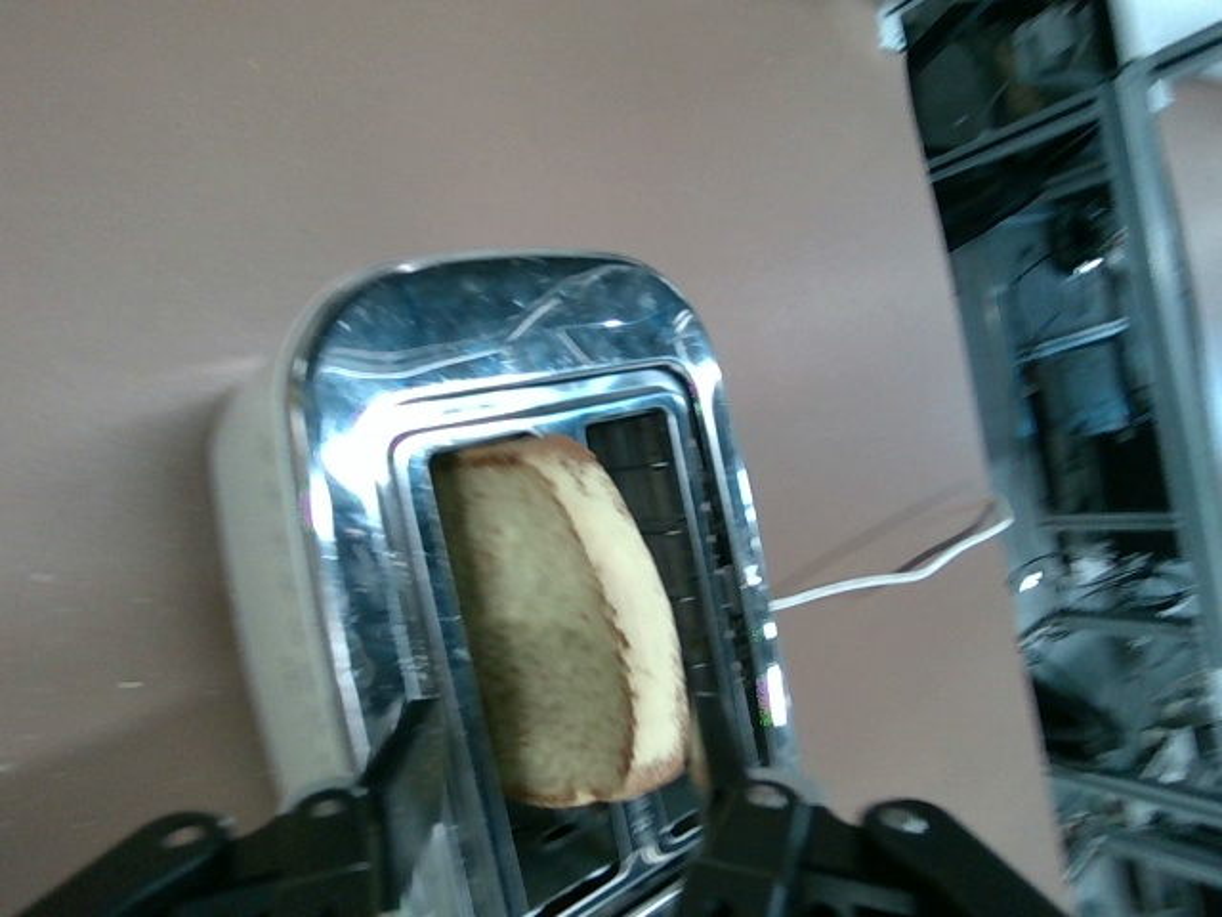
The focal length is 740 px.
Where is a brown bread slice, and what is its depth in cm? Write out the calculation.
Pixel: (564, 633)
Opposite edges: (526, 437), (609, 802)
Span in the image = √((609 − 526)² + (802 − 437)²) = 374 px
True span ≈ 10.0 cm
Depth = focal length × true span ÷ span in the image = 740 × 10.0 ÷ 374 = 19.8 cm
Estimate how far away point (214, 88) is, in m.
0.342
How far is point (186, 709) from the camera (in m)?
0.315
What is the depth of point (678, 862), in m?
0.234
